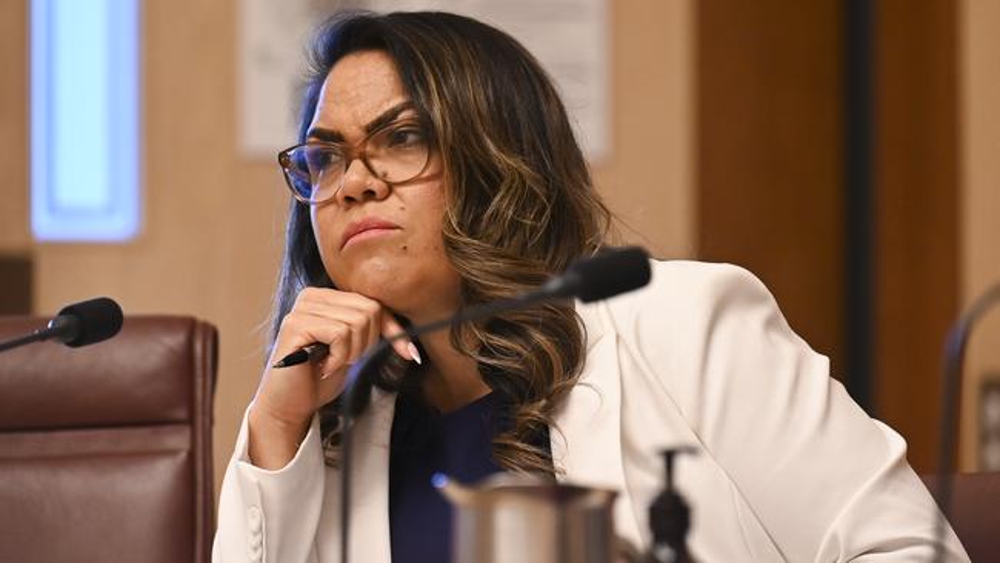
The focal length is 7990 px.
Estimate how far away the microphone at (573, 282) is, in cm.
458.2
